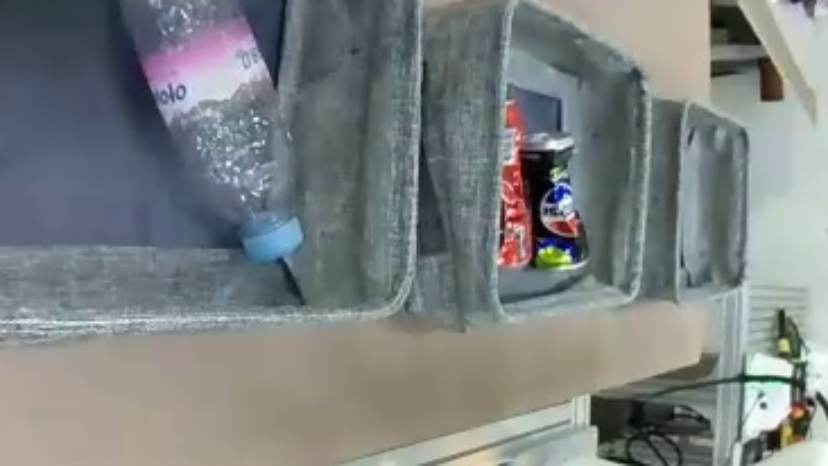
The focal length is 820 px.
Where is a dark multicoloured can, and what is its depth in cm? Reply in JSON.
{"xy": [559, 234], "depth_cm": 67.9}
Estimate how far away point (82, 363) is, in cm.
37.1
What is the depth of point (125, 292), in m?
0.38
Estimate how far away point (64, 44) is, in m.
0.34
